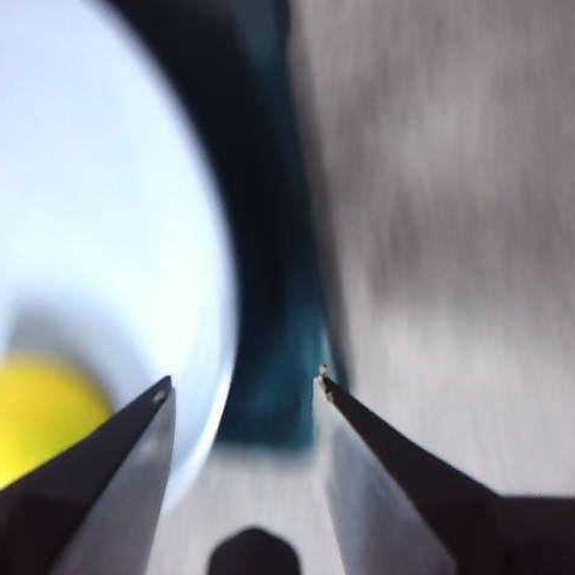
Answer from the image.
TCP lateral offset to the plate at (32, 180): 7.3 centimeters left
gripper advance needed to reach the plate at (32, 180): 8.1 centimeters
